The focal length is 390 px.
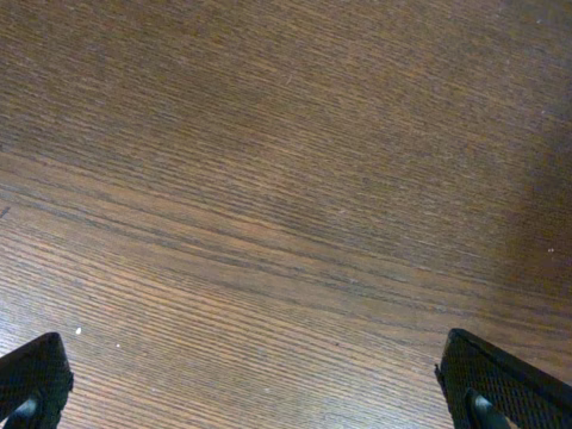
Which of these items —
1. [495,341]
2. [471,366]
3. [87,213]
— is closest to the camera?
[471,366]

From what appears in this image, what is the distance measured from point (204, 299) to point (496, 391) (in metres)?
0.115

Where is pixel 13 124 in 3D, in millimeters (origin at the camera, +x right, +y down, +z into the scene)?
(-115, -38, 154)

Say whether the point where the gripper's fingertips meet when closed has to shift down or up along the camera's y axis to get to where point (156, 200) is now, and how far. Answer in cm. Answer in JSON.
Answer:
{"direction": "up", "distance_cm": 4.0}

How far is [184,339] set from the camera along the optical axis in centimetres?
16.3

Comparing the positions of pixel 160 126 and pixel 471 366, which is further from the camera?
pixel 160 126

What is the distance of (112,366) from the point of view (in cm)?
16.0

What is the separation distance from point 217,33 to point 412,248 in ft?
0.413

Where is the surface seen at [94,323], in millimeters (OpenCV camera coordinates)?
(-82, 46, 159)

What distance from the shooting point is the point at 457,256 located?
17.7 cm

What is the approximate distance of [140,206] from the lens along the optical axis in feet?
0.527

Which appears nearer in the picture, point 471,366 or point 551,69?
point 471,366

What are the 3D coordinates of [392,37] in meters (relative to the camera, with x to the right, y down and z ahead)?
(0.046, -0.078, 0.173)

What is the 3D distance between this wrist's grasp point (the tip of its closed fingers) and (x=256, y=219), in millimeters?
78

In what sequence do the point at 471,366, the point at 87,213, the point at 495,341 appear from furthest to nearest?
the point at 495,341 > the point at 87,213 > the point at 471,366

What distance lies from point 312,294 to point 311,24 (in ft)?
0.385

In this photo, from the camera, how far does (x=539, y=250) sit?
181mm

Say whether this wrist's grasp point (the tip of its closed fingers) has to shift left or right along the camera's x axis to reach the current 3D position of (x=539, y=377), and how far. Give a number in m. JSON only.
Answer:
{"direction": "right", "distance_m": 0.053}

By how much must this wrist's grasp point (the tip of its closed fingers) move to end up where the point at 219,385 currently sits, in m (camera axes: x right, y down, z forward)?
(-0.021, 0.040, 0.070)

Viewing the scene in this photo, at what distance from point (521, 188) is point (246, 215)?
0.406 feet

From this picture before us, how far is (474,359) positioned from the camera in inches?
3.32

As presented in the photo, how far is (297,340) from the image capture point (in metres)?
0.169

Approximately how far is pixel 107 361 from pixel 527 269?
18.9cm

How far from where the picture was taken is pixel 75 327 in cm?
15.8

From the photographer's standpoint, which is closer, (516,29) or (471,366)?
(471,366)

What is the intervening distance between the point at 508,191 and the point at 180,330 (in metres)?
0.157

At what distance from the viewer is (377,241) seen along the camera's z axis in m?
0.172
